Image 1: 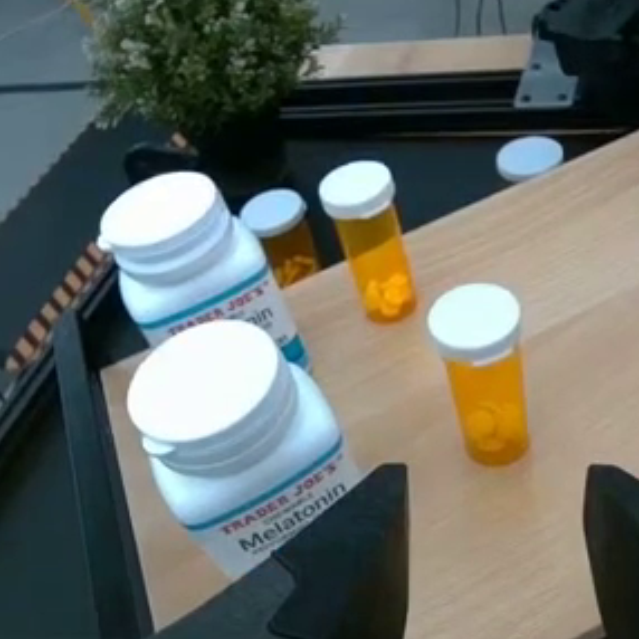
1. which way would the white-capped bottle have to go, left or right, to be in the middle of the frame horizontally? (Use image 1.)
Right
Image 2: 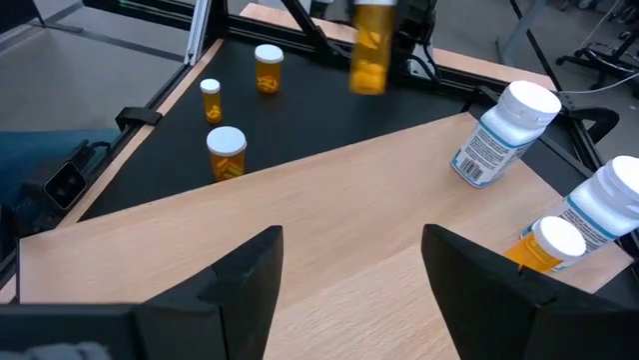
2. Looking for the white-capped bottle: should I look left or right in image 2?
Right
